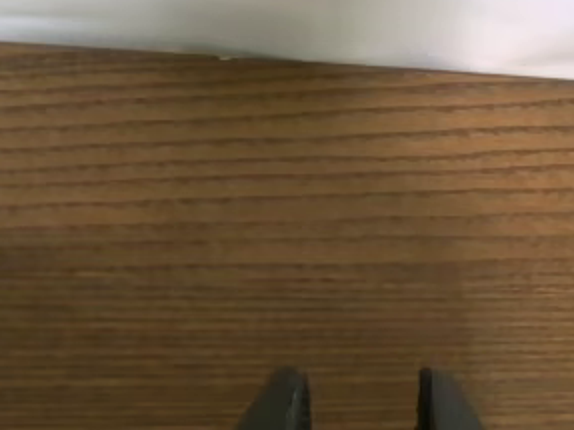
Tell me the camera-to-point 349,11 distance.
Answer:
About 22.9 cm from the camera.
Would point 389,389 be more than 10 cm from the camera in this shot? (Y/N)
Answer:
Y
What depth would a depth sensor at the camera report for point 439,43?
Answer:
It's 24.1 cm away.
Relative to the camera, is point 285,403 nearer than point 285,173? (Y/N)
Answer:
Y
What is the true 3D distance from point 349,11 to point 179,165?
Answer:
About 8.0 cm.
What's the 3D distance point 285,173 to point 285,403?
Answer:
My estimate is 14.6 cm.
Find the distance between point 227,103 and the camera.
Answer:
About 23.9 cm.
